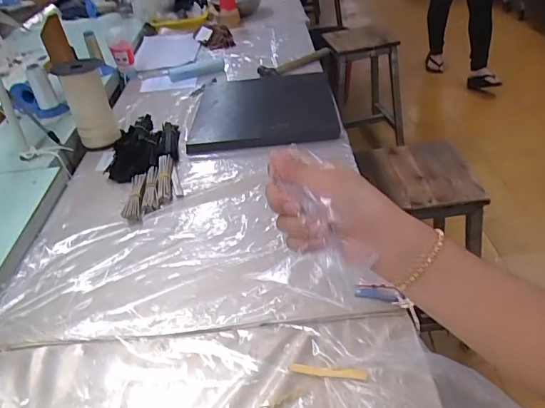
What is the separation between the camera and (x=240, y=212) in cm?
71.2

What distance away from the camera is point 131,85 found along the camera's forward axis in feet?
3.79

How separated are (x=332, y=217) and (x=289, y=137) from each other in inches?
21.56

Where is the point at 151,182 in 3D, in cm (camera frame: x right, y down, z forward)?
(-20.7, -3.7, 77.4)

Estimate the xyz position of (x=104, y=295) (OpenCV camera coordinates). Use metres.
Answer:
(-0.220, 0.120, 0.593)

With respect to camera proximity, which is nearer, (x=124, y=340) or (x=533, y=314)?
(x=533, y=314)

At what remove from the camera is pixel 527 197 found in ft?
5.82

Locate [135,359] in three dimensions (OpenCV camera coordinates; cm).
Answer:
(-15.3, 17.5, 50.7)

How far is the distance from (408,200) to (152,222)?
609 millimetres

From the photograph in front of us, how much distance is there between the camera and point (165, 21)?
1.47 m

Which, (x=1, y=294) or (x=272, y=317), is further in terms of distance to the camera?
(x=1, y=294)

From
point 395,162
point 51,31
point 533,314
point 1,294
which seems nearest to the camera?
point 533,314

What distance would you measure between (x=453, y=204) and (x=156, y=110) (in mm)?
698

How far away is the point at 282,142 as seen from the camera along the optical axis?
0.86 meters

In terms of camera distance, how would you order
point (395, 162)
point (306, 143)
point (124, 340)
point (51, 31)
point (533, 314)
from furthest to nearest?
point (395, 162) → point (51, 31) → point (306, 143) → point (124, 340) → point (533, 314)

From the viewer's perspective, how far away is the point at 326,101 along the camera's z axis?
98.5cm

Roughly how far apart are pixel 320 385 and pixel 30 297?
396 millimetres

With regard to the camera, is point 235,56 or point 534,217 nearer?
point 235,56

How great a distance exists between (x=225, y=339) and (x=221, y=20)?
115.2 cm

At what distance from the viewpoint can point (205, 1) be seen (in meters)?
1.54

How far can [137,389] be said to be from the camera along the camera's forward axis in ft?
1.57

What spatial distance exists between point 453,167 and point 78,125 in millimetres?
854

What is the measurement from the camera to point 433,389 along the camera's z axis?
45.2cm
